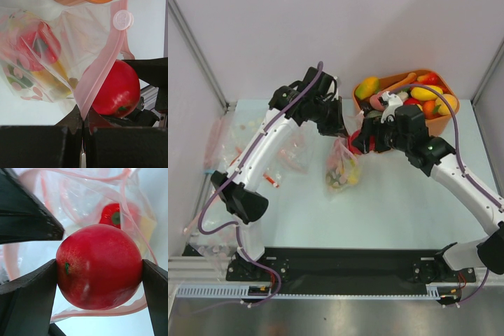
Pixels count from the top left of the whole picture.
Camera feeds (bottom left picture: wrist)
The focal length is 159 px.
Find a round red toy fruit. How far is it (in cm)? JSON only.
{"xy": [99, 266], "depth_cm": 11.3}
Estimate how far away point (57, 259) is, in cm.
13.6
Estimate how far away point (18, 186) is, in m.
0.115
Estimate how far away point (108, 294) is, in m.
0.118
